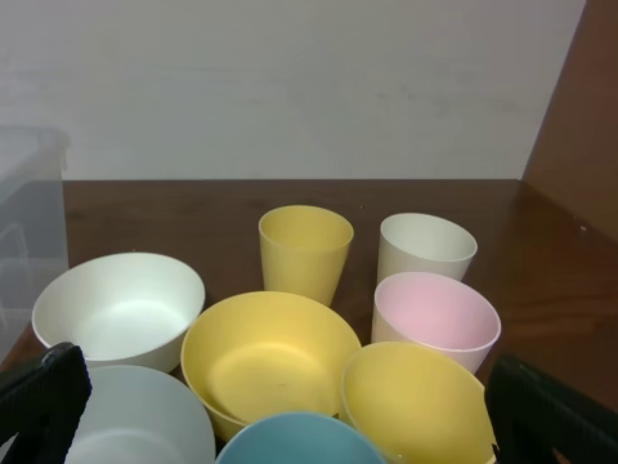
If the pink cup at (434,313) were removed, would the number of items to the right of the gripper, from the camera's view, go down? yes
Between the white bowl at (120,307) and the image centre, which has the larger pixel x-coordinate, the object or the centre? the centre
